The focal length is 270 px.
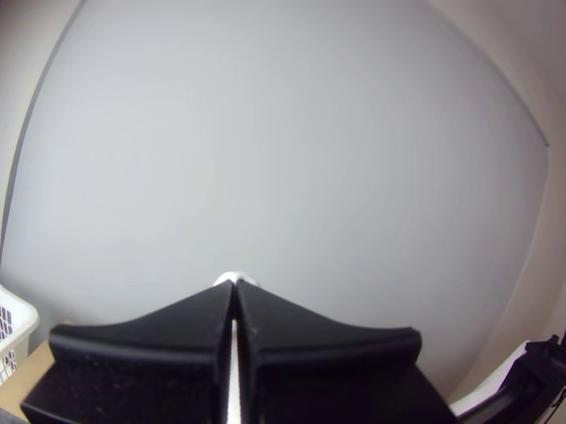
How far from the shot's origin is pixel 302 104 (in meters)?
0.58

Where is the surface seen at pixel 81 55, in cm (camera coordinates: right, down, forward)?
(-50.5, -42.8, 47.6)

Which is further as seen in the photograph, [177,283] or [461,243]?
[461,243]

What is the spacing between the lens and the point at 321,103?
589 millimetres

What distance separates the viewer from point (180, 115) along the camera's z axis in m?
0.55

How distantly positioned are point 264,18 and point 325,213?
49.9 cm

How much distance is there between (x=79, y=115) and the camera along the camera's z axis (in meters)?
0.50

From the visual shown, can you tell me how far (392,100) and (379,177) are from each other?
0.20 meters

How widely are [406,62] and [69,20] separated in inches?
37.78

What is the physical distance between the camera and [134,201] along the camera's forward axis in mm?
555

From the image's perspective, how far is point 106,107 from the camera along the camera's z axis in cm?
51.4

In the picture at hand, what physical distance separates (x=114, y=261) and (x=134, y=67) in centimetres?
48.3

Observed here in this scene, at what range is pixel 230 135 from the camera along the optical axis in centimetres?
57.0

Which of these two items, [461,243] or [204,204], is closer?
[204,204]

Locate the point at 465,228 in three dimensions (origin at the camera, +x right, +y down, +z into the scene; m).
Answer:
(0.570, 0.045, 0.697)

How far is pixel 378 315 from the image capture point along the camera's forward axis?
2.248ft

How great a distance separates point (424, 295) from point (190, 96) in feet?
2.70

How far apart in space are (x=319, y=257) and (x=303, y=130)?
0.29m

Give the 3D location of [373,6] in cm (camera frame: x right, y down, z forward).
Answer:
(28.4, -56.5, 56.9)

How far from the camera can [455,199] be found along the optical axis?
676mm
